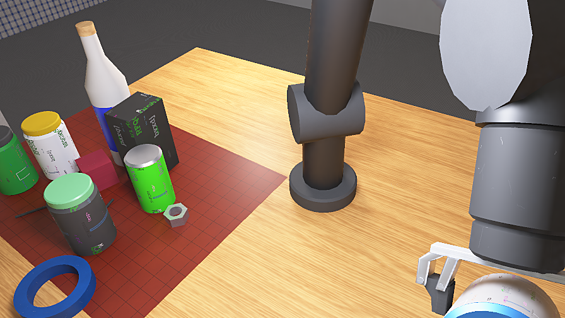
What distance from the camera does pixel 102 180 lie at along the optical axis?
0.827 m

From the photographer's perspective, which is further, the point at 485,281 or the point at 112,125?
the point at 112,125

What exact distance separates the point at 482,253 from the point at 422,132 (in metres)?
0.694

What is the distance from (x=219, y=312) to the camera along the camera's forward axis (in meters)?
0.618

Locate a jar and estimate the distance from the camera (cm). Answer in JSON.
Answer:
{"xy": [50, 144], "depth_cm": 80.6}

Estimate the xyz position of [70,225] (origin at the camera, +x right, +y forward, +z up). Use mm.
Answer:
(-336, 653, -106)

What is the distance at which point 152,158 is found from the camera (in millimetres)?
713

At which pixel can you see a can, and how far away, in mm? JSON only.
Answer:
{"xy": [150, 178], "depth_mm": 721}

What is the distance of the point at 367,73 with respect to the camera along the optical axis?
8.869 feet

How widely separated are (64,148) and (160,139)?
7.83 inches

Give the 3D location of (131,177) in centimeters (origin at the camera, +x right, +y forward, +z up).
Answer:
(-26.7, 72.8, -3.3)

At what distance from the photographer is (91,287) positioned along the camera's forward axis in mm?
645

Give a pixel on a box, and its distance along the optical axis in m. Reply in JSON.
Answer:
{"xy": [142, 126], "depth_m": 0.765}

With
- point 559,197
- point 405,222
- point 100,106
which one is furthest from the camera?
point 100,106

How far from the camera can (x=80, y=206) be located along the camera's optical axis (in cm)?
64.3

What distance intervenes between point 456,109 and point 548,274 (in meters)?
2.245

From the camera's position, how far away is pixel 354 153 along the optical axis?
2.924ft

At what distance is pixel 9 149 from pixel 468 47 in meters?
0.819

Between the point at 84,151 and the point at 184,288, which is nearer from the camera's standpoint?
the point at 184,288

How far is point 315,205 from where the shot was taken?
74.9 cm
